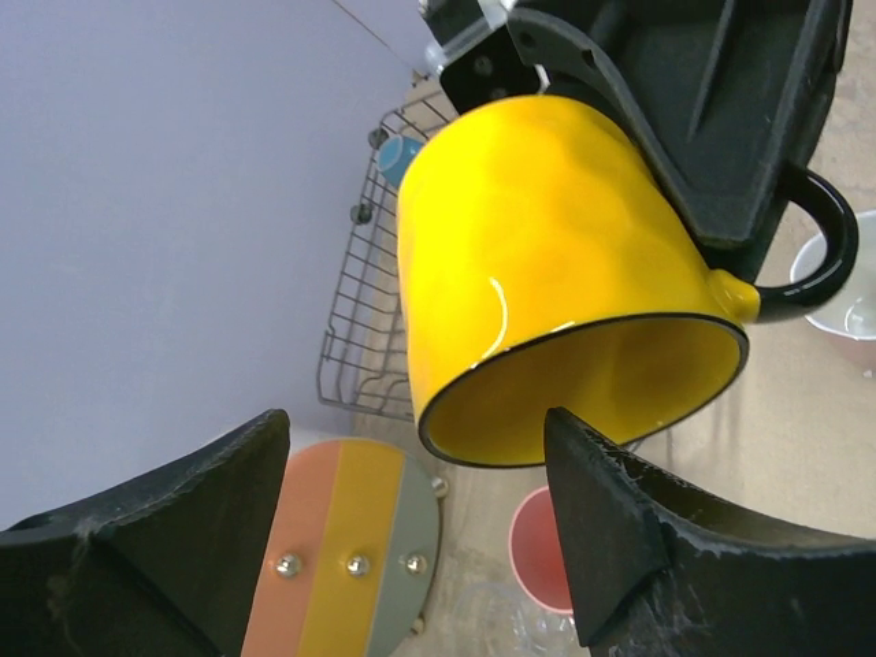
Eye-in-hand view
The yellow cup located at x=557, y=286 lies roughly 5.8 cm from the fingertips.
